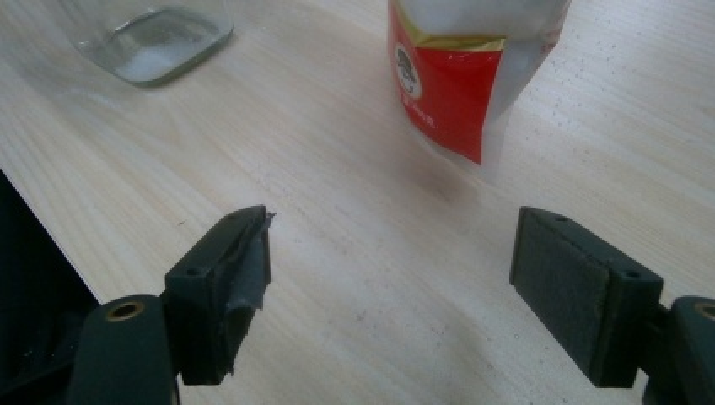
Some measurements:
The surface at <601, 240> further away than the bag at <456, 76>? Yes or no?
Answer: No.
The surface at <255, 124> is how far from the camera, in millimeters? Leave out the unit.
Answer: 180
Camera distance of the surface at <499, 157>, in millimeters? Leave out the unit.
Answer: 168
What depth does the camera see the surface at <503, 326> at, in millimeters? Leave out the unit.
Answer: 128
